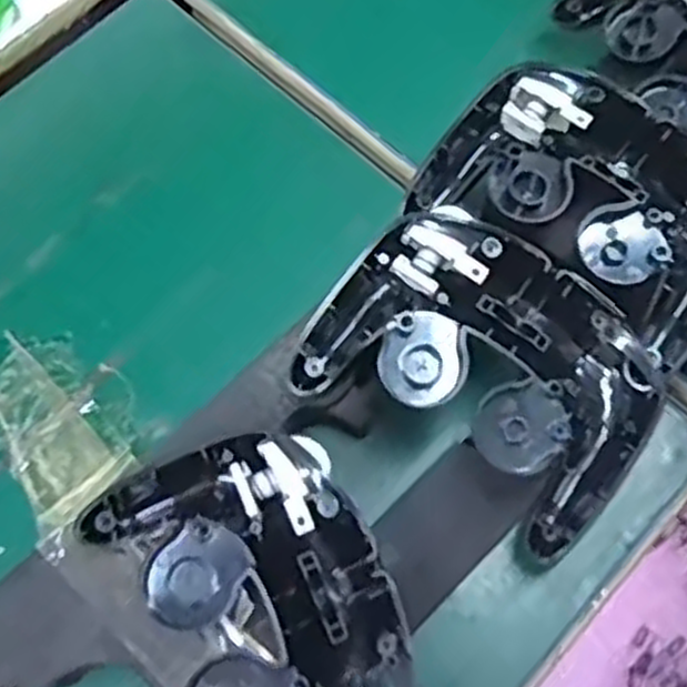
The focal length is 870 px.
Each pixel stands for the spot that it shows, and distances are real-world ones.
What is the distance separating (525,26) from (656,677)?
350 millimetres

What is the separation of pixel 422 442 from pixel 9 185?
0.26 meters

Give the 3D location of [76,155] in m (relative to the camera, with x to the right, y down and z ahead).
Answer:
(-0.142, -0.100, 0.464)

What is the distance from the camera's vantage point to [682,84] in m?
0.40

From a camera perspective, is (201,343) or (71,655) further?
(201,343)

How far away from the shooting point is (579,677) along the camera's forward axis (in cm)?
45.1

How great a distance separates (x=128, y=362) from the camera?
41.9 centimetres

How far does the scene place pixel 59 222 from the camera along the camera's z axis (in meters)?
0.45

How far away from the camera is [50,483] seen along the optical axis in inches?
15.74

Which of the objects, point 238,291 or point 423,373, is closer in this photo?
point 423,373

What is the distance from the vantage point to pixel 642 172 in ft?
1.29

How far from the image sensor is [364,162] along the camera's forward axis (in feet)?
1.51

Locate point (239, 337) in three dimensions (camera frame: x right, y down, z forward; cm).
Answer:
(-4.9, -0.3, 41.4)

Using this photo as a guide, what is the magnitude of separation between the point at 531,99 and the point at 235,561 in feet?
0.76

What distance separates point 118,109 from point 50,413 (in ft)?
0.55

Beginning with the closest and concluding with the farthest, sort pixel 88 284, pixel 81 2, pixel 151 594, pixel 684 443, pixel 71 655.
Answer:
pixel 151 594, pixel 71 655, pixel 684 443, pixel 88 284, pixel 81 2

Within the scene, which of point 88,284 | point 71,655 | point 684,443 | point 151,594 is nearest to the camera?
point 151,594

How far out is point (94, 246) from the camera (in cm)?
43.9

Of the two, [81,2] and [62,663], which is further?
[81,2]

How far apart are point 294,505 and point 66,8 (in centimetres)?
33.1

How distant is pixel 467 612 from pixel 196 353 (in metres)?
0.17

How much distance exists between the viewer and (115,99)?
0.47 m

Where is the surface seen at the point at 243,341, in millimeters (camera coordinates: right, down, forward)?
(-47, -1, 412)
